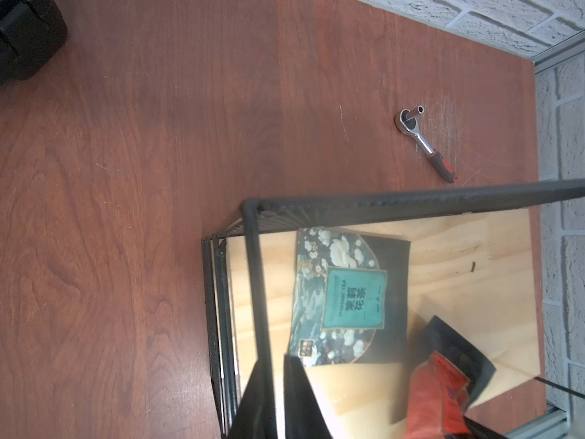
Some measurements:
1. how about point [269, 373], is it farther than 6 inches from the camera
[a] Yes
[b] No
[b] No
2. How far does the camera sit from point [301, 159]?
[a] 27 inches
[b] 14 inches
[b] 14 inches
3. Of point [435, 283] and point [123, 419], which is a longer way from the camera?
[a] point [435, 283]
[b] point [123, 419]
[b] point [123, 419]
